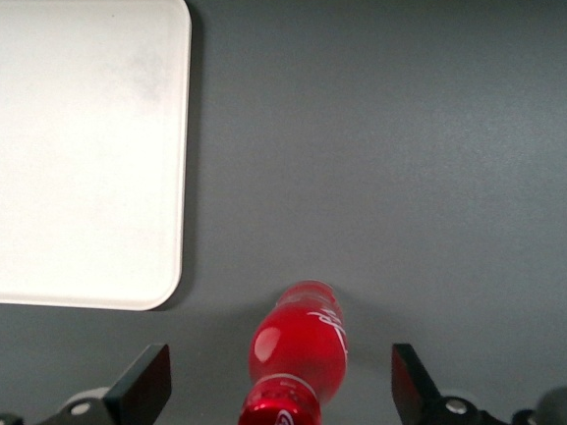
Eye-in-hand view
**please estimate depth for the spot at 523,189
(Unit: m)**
In this image, the depth of the spot at 523,189 is roughly 0.287 metres.

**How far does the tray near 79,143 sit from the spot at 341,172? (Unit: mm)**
A string stretched from the spot at 341,172 to the tray near 79,143 would measure 222 millimetres.

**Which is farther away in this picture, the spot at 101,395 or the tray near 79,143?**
In this photo, of the spot at 101,395 and the tray near 79,143, the more distant one is the tray near 79,143.

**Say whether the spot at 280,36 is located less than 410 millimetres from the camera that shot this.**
yes

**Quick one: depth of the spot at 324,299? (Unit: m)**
From the viewpoint of this photo, the spot at 324,299 is 0.246 metres away.

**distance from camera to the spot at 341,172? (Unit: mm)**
Seen from the camera, the spot at 341,172 lies at a depth of 302 millimetres.

